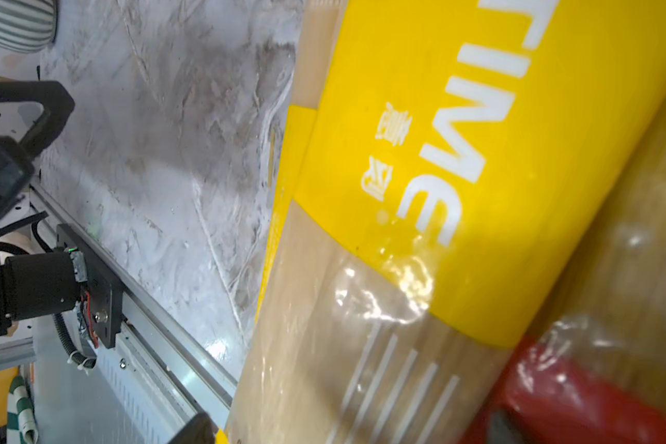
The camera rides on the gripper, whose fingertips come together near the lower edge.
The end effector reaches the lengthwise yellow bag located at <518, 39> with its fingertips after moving 34 millimetres to the right, 88 millimetres up and 14 millimetres forward.
